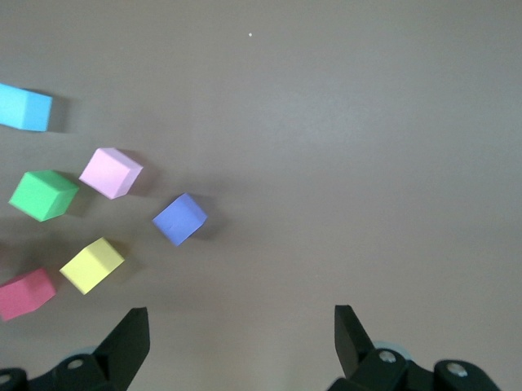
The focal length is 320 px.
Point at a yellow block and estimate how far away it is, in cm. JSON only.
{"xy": [95, 262], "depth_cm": 52.9}
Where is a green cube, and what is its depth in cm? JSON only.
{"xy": [44, 195], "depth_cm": 50.8}
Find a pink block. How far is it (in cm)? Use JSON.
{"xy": [111, 173], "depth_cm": 50.9}
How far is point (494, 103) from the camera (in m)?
0.56
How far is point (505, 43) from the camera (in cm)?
54.3
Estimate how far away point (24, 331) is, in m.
0.61
